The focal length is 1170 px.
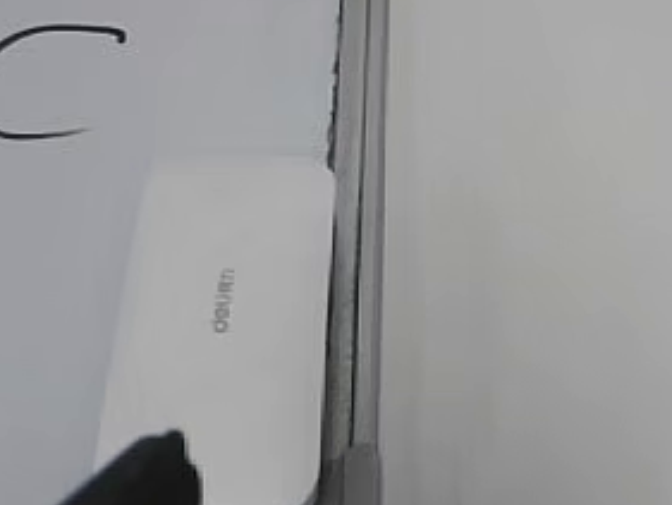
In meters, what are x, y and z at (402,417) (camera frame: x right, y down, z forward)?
(0.021, 0.053, 0.375)

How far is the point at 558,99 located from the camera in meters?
0.46

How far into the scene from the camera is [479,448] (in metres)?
0.37

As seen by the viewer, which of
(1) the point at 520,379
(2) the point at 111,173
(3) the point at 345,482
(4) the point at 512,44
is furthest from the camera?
(4) the point at 512,44

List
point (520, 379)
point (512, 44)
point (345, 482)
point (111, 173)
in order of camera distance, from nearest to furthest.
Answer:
1. point (345, 482)
2. point (520, 379)
3. point (111, 173)
4. point (512, 44)

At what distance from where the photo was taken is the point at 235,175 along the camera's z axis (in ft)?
1.34

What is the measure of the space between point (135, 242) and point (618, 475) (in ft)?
0.56

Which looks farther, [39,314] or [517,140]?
[517,140]

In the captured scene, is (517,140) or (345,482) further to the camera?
(517,140)

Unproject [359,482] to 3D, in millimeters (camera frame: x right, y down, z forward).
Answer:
(7, 68, 349)

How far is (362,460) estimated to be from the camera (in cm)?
35.4

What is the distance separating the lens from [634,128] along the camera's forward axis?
1.465ft

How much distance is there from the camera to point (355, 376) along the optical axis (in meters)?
0.37

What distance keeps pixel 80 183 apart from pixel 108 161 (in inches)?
0.52

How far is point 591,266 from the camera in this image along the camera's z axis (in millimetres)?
407

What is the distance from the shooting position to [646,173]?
432mm

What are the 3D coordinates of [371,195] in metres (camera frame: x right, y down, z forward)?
(0.013, -0.021, 0.422)

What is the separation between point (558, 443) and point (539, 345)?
0.04m

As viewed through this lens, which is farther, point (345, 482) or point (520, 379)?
point (520, 379)

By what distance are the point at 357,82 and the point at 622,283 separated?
0.13 meters

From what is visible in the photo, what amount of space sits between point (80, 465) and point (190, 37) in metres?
0.18

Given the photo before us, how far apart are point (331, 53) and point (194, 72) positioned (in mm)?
52

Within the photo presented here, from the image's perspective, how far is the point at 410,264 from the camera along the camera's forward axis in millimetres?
411
